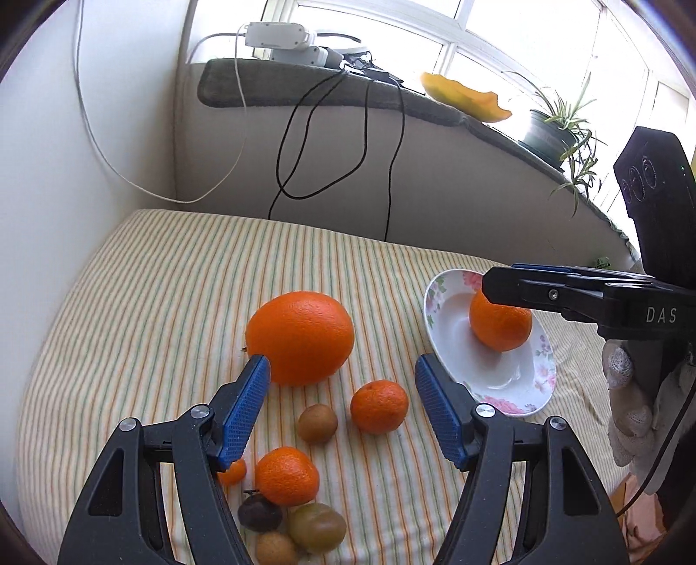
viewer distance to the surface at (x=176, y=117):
303 mm.
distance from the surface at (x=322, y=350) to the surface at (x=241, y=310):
93 mm.
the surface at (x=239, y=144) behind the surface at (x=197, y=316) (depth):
152 mm.
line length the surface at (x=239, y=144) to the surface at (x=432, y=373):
410 mm.
